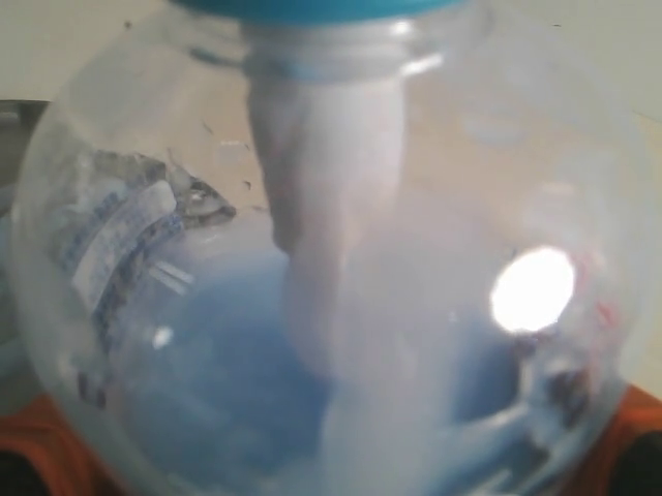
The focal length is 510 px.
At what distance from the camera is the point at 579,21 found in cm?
40.8

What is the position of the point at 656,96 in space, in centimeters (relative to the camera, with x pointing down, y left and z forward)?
(-10.8, -26.9, 42.3)

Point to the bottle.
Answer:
(208, 207)

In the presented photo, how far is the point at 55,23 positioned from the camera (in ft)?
1.263

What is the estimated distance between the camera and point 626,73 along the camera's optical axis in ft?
1.380

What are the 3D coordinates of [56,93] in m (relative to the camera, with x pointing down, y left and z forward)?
(-0.085, 0.172, 0.325)

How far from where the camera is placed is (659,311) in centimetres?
30.9

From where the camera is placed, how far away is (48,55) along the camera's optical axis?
35.8cm

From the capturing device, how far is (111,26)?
39.5 centimetres

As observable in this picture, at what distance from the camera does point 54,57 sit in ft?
1.172

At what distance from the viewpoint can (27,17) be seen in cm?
38.4
